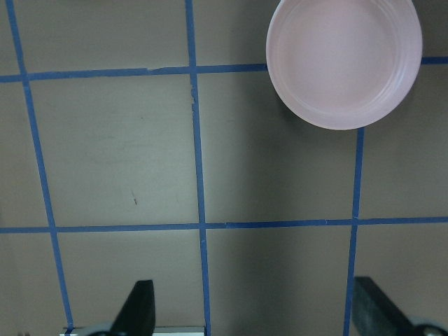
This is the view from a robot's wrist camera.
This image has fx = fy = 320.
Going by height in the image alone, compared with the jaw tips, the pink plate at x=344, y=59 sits higher.
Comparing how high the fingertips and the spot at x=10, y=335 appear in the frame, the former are higher.
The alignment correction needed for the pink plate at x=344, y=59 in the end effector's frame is 15.1 centimeters right and 17.7 centimeters up.
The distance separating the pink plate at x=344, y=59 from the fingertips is 38.2 centimeters.
